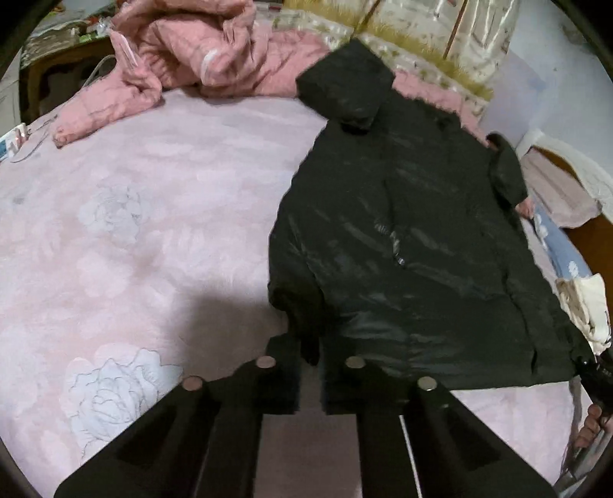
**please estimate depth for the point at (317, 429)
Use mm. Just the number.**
95

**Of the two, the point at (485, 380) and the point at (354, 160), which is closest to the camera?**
point at (485, 380)

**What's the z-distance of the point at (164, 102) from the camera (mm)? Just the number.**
317

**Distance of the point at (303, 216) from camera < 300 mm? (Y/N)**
Y

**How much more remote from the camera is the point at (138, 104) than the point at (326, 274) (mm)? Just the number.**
114

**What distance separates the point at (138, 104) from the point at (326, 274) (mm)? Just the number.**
409

